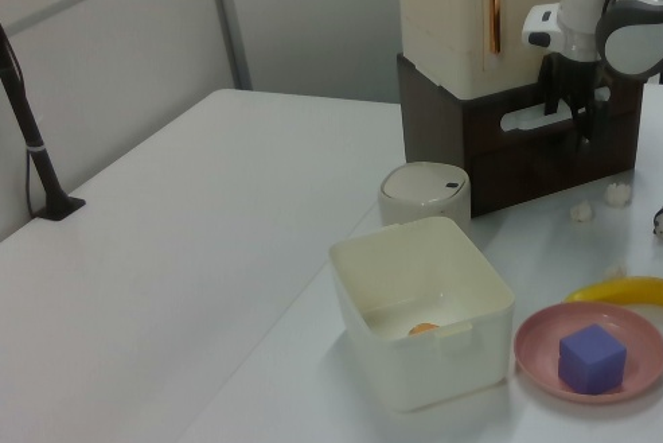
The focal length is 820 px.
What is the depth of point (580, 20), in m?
1.105
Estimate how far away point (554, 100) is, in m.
1.320
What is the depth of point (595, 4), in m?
1.076
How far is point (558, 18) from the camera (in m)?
1.134
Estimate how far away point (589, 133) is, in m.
1.234
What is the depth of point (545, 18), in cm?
115.5
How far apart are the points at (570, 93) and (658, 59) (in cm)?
23.7
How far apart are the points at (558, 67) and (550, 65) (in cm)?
8.2
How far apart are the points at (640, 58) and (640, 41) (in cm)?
2.3
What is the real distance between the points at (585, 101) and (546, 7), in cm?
14.7
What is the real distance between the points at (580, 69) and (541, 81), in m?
0.137
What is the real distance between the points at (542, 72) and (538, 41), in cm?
13.0
